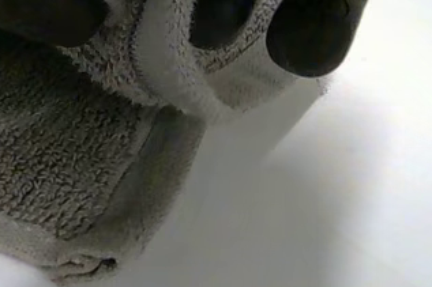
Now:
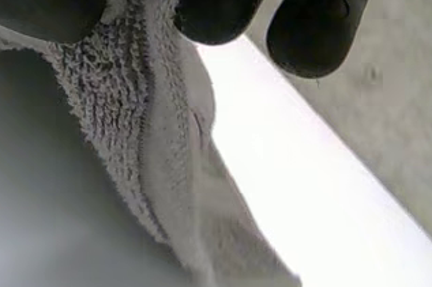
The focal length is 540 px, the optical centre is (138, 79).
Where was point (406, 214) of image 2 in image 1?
out of view
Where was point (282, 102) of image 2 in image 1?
out of view
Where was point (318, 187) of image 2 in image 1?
out of view
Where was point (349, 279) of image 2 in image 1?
out of view
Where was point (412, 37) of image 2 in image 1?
out of view
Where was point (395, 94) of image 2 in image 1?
out of view
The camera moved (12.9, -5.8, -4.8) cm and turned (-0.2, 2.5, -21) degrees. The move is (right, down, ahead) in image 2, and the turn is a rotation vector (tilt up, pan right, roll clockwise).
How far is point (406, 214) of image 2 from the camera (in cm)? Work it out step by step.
Same point in image 1: out of view, so can't triangulate
Estimated depth ≈ 58.1 cm
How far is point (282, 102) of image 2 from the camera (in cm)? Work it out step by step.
Same point in image 1: out of view, so can't triangulate
Estimated depth ≈ 60.8 cm
